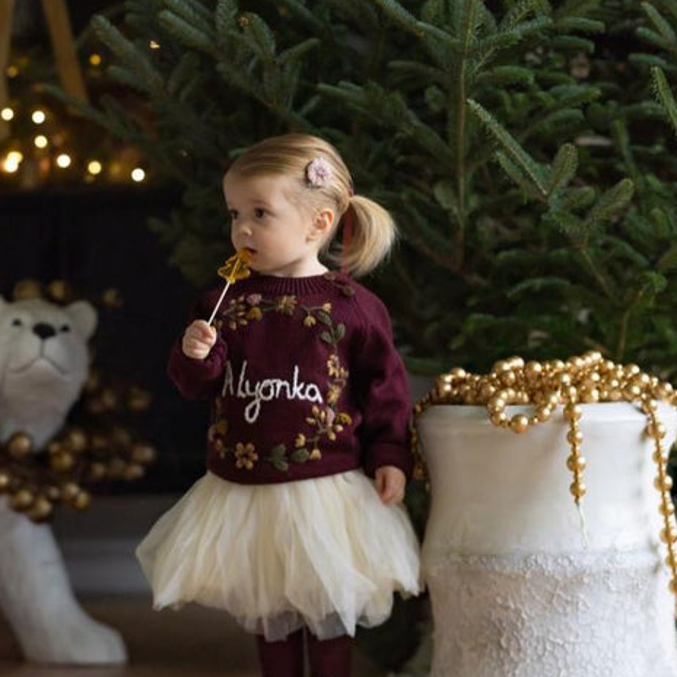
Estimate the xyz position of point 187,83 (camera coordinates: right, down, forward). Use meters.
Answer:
(-0.21, -0.35, 3.91)

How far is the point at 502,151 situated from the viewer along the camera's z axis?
3.58 metres

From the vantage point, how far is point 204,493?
3414mm

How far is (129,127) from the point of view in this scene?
167 inches

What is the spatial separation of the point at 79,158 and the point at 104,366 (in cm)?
54

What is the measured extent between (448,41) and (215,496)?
62 centimetres

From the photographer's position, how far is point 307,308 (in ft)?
11.2

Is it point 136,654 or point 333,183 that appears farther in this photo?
point 136,654

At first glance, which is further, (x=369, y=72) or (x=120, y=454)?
(x=120, y=454)

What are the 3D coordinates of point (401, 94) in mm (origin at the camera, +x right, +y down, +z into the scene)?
(86, -330, 3818)

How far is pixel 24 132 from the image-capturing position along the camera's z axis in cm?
577

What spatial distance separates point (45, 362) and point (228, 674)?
0.57m

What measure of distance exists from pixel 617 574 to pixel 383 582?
28cm

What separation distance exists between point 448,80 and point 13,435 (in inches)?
48.7

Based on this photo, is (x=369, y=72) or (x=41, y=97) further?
(x=41, y=97)

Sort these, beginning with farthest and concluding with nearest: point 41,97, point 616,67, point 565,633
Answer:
point 41,97
point 616,67
point 565,633

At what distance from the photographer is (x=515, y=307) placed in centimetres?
400

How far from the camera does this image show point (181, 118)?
13.0ft

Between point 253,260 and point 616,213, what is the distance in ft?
2.01

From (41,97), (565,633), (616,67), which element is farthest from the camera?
(41,97)

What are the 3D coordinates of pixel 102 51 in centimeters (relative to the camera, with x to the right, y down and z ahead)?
(-48, -59, 579)

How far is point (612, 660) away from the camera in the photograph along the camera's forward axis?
10.8 feet

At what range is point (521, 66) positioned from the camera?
3821 mm
